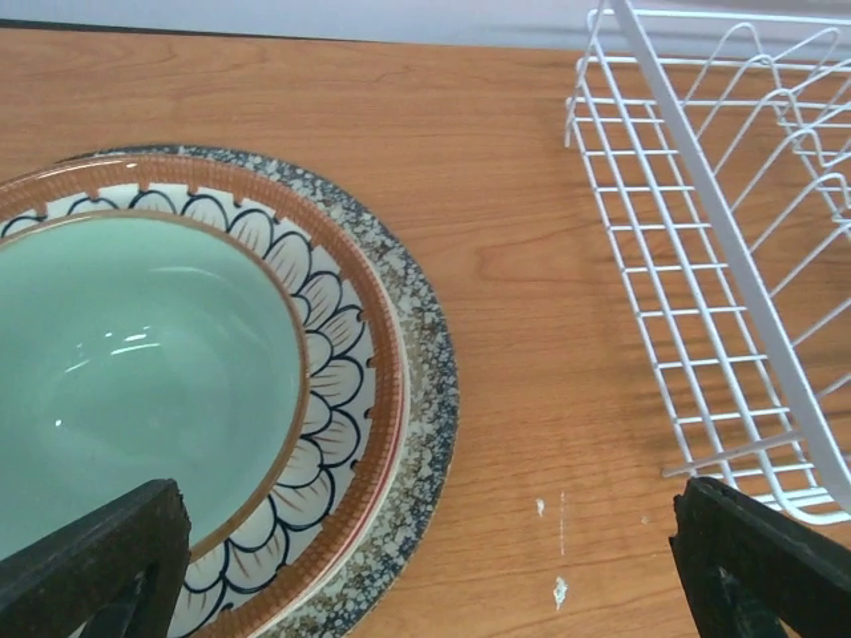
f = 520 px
<question>How far is the large speckled grey-beige plate @ (329,614) laterally from where the fingertips are, in millimetres? Just the number. Use signs: + is right.</question>
<answer>-39</answer>
<question>how much further does the gripper need to advance to be level with the large speckled grey-beige plate @ (329,614)
Answer in millimetres. Just the number.</question>
<answer>67</answer>
<question>From the gripper's perspective, how far above or below its aim is the large speckled grey-beige plate @ (329,614), in millimetres? Just the number. Positive means down.</question>
<answer>+123</answer>
